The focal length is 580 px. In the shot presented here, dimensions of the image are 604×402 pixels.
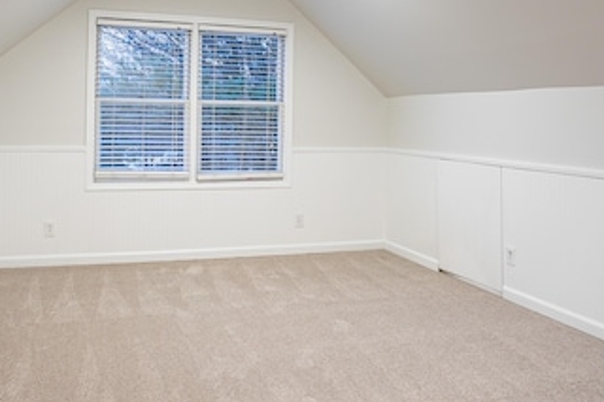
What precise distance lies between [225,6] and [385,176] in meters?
2.15

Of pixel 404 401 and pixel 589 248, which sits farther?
pixel 589 248

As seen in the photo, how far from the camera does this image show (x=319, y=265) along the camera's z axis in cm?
497

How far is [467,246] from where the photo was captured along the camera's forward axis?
454 centimetres

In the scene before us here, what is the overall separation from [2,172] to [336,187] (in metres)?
2.84

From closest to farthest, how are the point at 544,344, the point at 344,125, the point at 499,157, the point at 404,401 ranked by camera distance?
the point at 404,401 → the point at 544,344 → the point at 499,157 → the point at 344,125

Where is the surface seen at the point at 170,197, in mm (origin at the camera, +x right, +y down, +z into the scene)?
(-1113, -46, 4884)

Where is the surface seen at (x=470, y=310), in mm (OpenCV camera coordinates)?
(1060, 670, 3939)

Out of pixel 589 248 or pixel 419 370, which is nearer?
pixel 419 370

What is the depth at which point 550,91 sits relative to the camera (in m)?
3.66

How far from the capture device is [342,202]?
5458 millimetres

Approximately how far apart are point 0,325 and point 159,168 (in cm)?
190

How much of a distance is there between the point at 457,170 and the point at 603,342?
1.57 metres

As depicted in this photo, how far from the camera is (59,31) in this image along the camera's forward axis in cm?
441

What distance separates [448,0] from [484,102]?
0.99 meters

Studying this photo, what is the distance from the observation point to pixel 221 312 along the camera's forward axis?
12.3 feet

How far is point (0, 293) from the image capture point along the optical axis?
392 centimetres

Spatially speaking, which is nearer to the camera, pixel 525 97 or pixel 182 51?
pixel 525 97

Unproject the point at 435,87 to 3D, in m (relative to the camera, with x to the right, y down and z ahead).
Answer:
(1.05, -0.92, 4.66)

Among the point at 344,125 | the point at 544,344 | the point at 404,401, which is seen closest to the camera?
the point at 404,401

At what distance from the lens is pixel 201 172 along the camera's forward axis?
502 cm

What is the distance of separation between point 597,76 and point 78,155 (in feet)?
12.1

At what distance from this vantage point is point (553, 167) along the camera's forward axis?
12.1 feet
